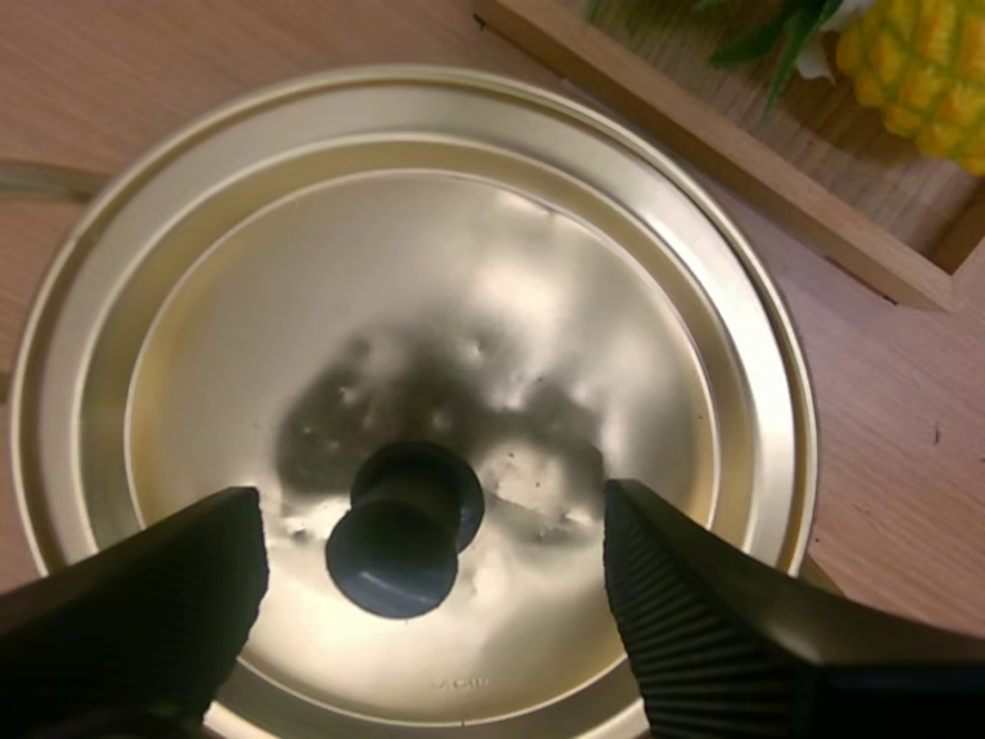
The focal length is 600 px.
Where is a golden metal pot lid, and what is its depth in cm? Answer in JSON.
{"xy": [363, 260], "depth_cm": 12.4}
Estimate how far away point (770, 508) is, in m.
0.13
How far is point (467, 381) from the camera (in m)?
0.13
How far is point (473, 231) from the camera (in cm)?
12.2
